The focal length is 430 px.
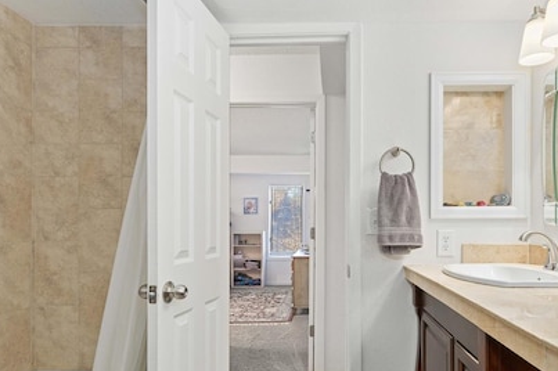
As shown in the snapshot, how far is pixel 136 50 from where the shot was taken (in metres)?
2.27

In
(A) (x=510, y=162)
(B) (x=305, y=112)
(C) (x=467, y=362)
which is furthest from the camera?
(B) (x=305, y=112)

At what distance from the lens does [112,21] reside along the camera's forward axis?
2.26m

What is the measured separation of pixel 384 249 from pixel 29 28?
2003 millimetres

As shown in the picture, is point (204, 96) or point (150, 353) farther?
point (204, 96)

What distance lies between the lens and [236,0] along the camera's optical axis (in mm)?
1958

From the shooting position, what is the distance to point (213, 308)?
6.14 ft

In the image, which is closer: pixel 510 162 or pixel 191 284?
pixel 191 284

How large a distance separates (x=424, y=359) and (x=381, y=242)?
539 millimetres

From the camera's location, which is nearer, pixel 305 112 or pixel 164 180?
pixel 164 180

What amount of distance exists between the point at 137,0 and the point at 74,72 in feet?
1.70

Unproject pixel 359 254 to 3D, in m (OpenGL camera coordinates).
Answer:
(0.39, -0.33, -1.99)

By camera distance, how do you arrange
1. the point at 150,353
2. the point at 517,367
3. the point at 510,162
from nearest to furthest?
the point at 517,367, the point at 150,353, the point at 510,162

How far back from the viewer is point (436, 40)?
6.75 feet

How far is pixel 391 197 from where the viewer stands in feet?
6.27

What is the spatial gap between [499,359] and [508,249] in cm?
108

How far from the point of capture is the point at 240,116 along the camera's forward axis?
4.78 metres

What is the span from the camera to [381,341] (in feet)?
6.42

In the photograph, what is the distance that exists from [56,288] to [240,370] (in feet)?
5.49

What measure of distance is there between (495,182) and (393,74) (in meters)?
0.72

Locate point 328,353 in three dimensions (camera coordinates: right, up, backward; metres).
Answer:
(0.37, -1.24, -3.03)

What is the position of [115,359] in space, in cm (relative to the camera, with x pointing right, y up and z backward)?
(-61, -67, -166)

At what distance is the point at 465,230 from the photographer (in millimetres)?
1958
